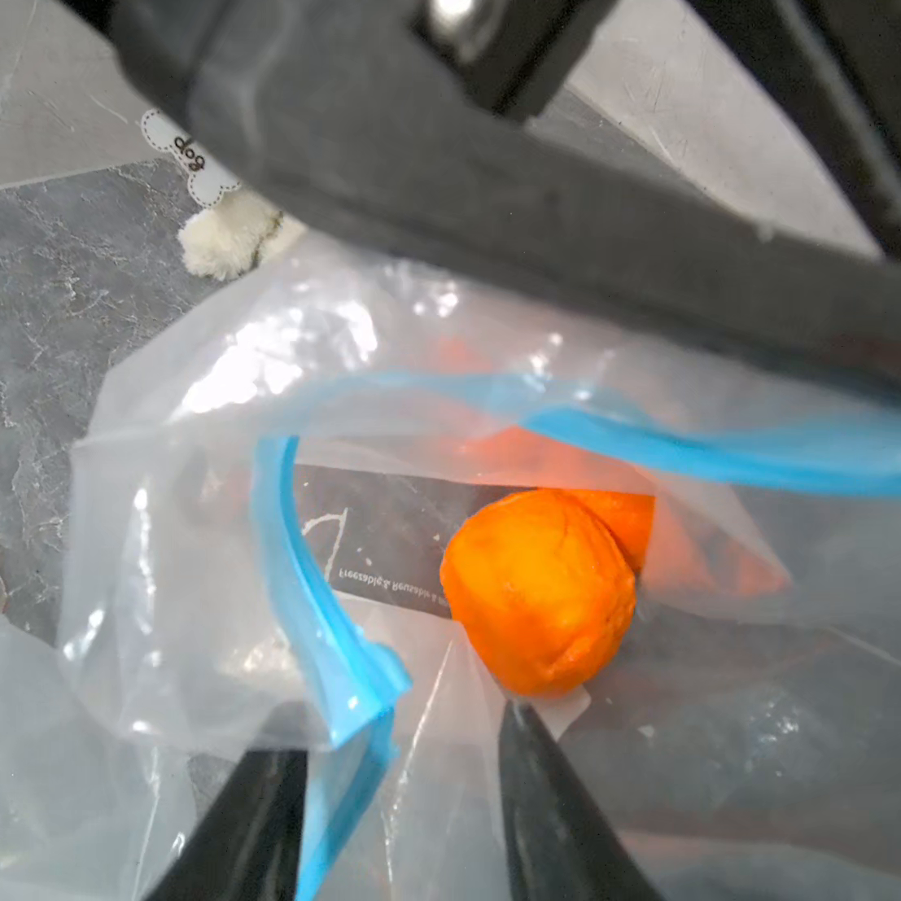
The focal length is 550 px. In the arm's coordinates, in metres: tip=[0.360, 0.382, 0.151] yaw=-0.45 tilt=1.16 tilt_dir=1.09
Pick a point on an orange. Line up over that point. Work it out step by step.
Orange: pixel (534, 570)
Where the gripper would land: (385, 815)
Error right in the image ≈ 0.042 m
Error up in the image ≈ 0.055 m
Image right, in the arm's axes = (cos(yaw), sin(yaw)) = (cos(-0.45), sin(-0.45)) = (0.900, -0.435)
Image up, in the arm's axes = (-sin(yaw), cos(yaw)) = (0.435, 0.900)
Move = error right * image right + error up * image up = 0.042 * (0.900, -0.435) + 0.055 * (0.435, 0.900) = (0.062, 0.031) m
Goal = tip + move = (0.360, 0.382) + (0.062, 0.031) = (0.422, 0.413) m
Length of the move = sqrt(0.062^2 + 0.031^2) = 0.069 m
Lined up before moving (within 0.02 m)? 0.069 >= 0.02, so no
